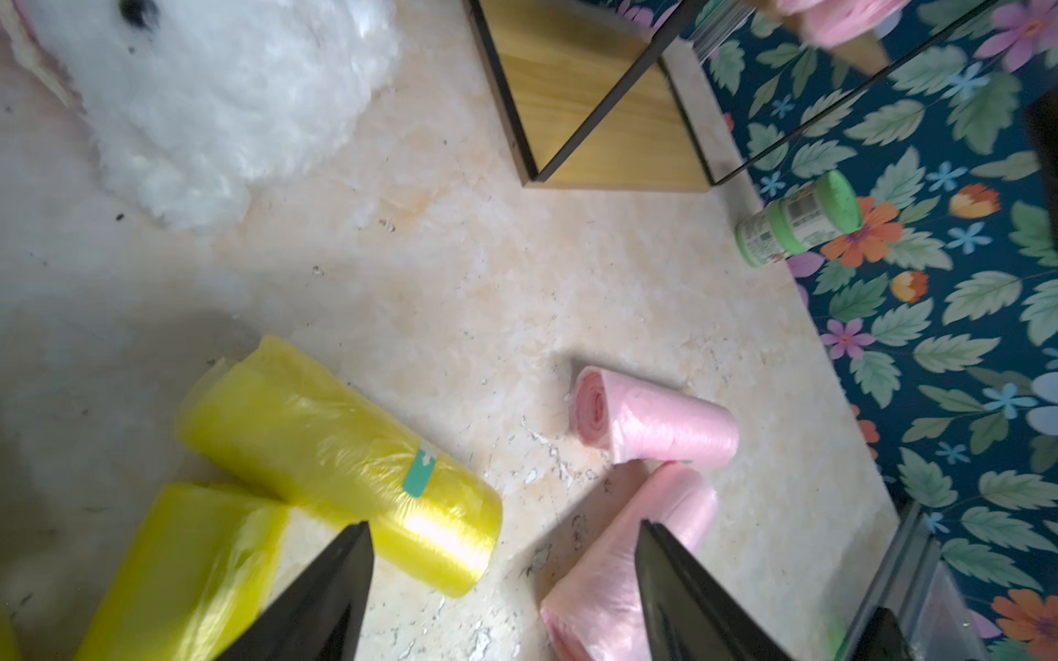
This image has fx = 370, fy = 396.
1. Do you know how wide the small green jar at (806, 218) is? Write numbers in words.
Six centimetres
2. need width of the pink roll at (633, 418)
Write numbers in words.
Five centimetres
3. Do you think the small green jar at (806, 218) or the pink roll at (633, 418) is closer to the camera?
The pink roll
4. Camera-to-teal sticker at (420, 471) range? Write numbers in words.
Seventeen centimetres
